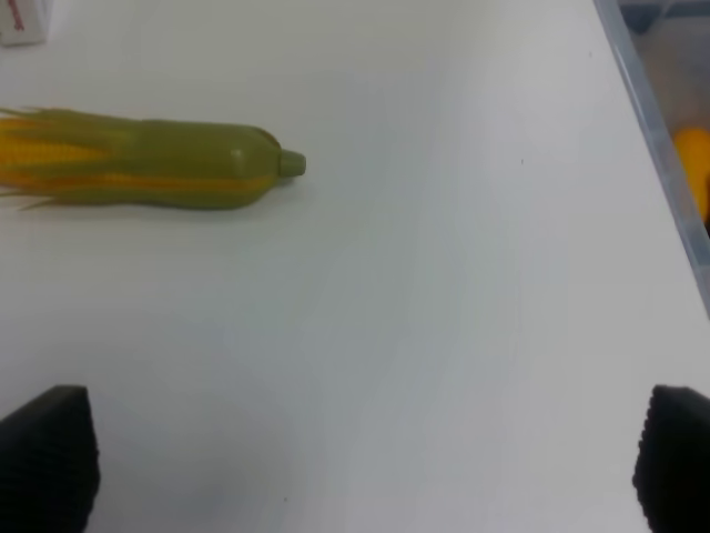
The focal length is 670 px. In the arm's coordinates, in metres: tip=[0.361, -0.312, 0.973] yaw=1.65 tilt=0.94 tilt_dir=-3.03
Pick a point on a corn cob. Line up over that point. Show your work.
Corn cob: pixel (145, 163)
Where the gripper would land: below the picture
Gap right in the picture ≈ -0.121 m
Gap up in the picture ≈ 0.212 m
Picture right, in the arm's axes = (cos(yaw), sin(yaw)) = (cos(1.65), sin(1.65)) = (-0.079, 0.997)
Picture up, in the arm's axes = (-sin(yaw), cos(yaw)) = (-0.997, -0.079)
Move = gap right × picture right + gap up × picture up = -0.121 × (-0.079, 0.997) + 0.212 × (-0.997, -0.079) = (-0.202, -0.137) m
New position = tip + move = (0.361, -0.312) + (-0.202, -0.137) = (0.159, -0.449) m
Length of the move = √((-0.202)² + (-0.137)²) = 0.244 m
Lined up already (within 0.02 m)? 0.244 ≥ 0.02, so no
